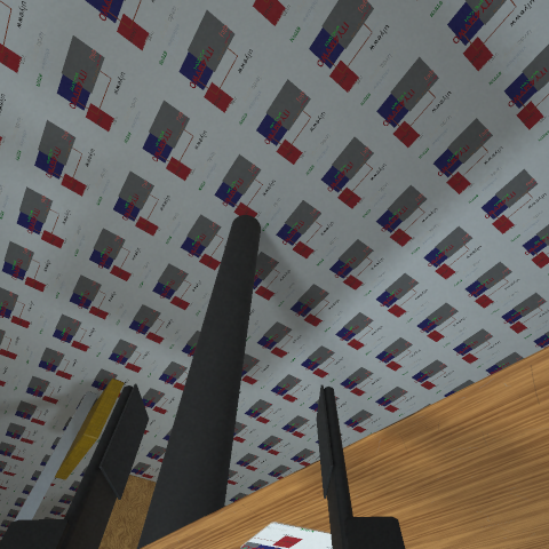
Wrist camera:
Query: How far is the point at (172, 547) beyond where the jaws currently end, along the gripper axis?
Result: It's 8 millimeters.
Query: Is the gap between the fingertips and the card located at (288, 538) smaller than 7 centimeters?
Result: no
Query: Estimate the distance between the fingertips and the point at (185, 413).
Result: Around 394 millimeters, I'd say.
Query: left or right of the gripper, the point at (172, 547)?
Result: Left, judging by the image.
